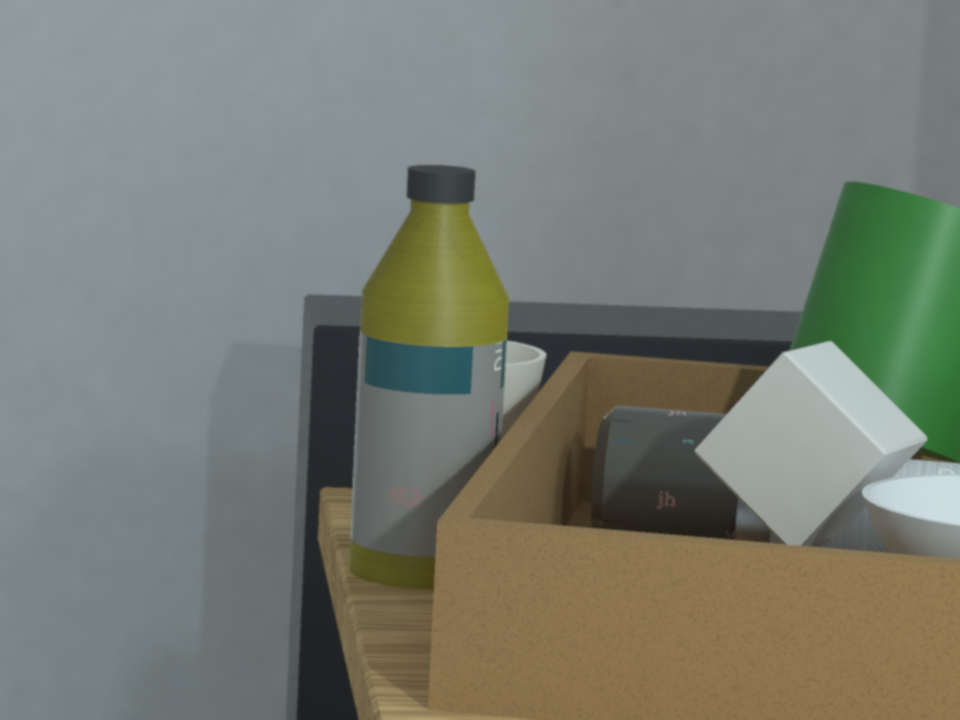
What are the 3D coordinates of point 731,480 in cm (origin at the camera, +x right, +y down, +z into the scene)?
(10.5, 5.0, 152.6)

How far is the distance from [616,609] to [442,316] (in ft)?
0.76

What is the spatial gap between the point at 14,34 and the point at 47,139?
4.81 inches

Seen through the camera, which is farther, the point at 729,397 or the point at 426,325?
the point at 729,397

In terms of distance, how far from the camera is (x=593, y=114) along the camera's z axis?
4.20 meters

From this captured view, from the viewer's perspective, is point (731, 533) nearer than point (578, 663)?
No

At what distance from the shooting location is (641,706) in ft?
4.60

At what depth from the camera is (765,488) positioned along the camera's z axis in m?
1.52

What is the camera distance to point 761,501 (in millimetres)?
1521

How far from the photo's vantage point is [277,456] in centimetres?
417.6

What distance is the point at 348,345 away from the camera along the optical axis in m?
3.41

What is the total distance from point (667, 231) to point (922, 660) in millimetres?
2875

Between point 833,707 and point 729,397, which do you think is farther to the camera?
point 729,397

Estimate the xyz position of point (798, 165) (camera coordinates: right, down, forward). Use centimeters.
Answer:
(37.3, -22.8, 427.1)

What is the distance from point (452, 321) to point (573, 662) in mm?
233

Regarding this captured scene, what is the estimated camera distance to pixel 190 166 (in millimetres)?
4089

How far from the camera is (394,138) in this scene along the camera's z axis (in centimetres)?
414.2
